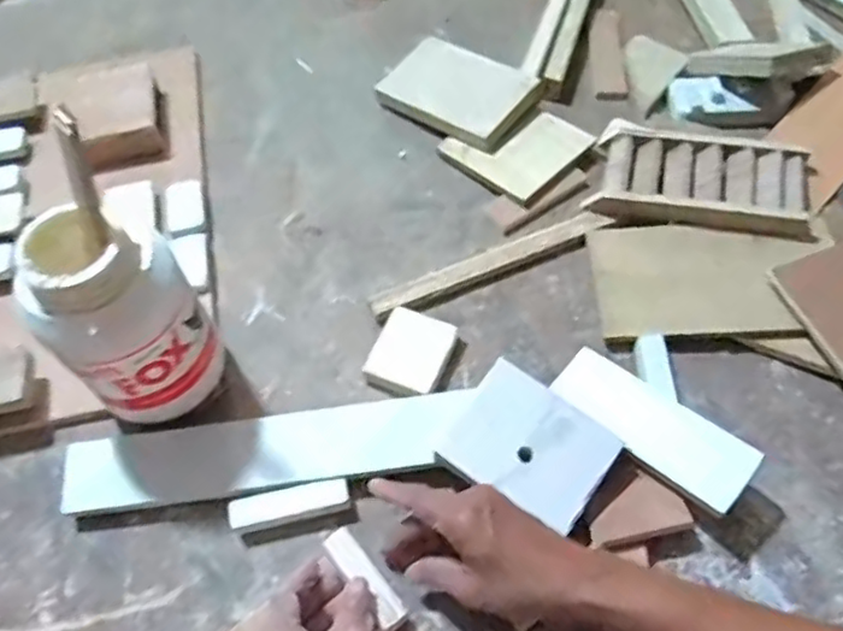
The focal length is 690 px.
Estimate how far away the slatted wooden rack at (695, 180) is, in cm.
58.3
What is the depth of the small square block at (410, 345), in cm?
52.5
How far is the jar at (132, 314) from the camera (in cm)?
45.9
